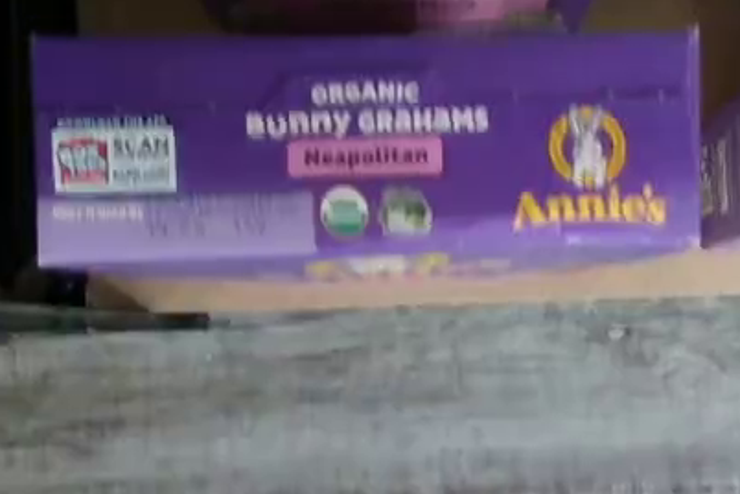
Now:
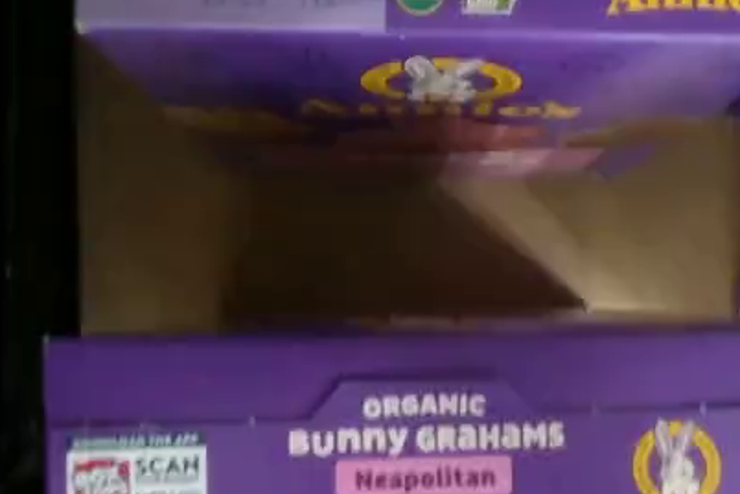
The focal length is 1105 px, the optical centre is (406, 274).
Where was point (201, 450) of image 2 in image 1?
[169, 131]
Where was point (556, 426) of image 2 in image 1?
[481, 111]
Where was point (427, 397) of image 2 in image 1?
[368, 85]
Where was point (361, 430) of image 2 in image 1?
[309, 114]
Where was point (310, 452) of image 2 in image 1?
[265, 133]
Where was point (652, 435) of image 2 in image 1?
[566, 119]
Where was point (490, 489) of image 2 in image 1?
[423, 166]
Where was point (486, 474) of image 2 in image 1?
[420, 153]
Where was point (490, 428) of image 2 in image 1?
[423, 112]
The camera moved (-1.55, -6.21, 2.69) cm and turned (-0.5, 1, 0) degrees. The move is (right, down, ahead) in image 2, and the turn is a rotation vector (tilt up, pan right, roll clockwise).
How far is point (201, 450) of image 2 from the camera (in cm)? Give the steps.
Match in image 1: (169, 131)
Lens distortion: small
Without the rotation = (169, 131) rotated by (0.5, -1, 0) degrees = (148, 121)
Parallax in y = 121 - 450 = -329 px
Pixels from centre = 121 - 274 = -153 px
Depth = (focal length · move down - pixels from centre · move ahead) / parallax = (1105 · (-6.21) - (-153) · 2.69) / (-329) = (-6862.05 - (-411.57)) / (-329) = -6450.48 / (-329) = 19.6 cm
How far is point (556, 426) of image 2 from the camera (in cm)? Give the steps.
Match in image 1: (481, 111)
Lens distortion: small
Without the rotation = (481, 111) rotated by (0.5, -1, 0) degrees = (462, 101)
Parallax in y = 101 - 426 = -325 px
Pixels from centre = 101 - 274 = -173 px
Depth = (focal length · move down - pixels from centre · move ahead) / parallax = (1105 · (-6.21) - (-173) · 2.69) / (-325) = (-6862.05 - (-465.37)) / (-325) = -6396.68 / (-325) = 19.7 cm
